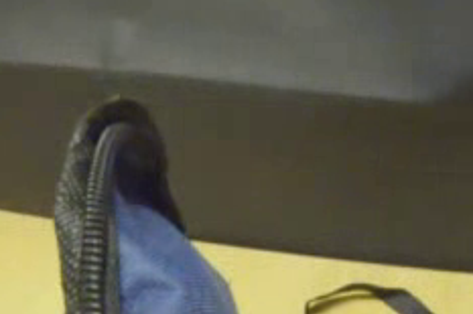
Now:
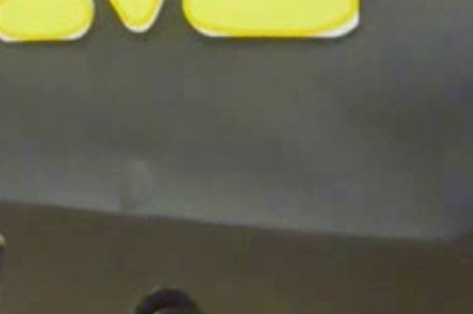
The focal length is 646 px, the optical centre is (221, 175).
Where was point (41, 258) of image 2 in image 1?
[17, 115]
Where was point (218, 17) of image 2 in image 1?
out of view
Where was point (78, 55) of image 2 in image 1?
out of view
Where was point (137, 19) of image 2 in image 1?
out of view
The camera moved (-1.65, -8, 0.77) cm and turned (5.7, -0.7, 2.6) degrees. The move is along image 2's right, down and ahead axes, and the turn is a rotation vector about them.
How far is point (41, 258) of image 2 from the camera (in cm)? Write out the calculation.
Same point in image 1: (17, 115)
Lens distortion: too large to triangulate
Estimated depth ≈ 63.2 cm
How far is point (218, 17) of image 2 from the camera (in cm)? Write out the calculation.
Same point in image 1: out of view, so can't triangulate
Estimated depth ≈ 53.2 cm
